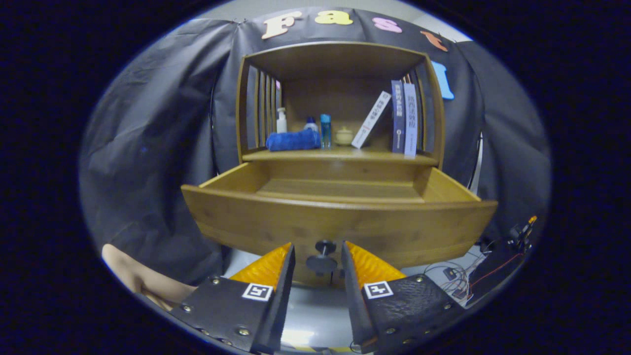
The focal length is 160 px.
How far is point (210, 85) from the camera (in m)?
0.542
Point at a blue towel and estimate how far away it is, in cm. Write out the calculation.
Location: (292, 141)
Opposite edges: (266, 141), (320, 138)
Apparent span = √((320 − 266)² + (141 − 138)²) = 54 px
Physical span ≈ 16.7 cm
Depth = focal length × physical span ÷ apparent span = 160 × 16.7 ÷ 54 = 49.5 cm
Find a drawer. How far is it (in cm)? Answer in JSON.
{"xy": [435, 220], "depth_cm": 13.2}
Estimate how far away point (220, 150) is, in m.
0.687
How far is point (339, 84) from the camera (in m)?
0.596
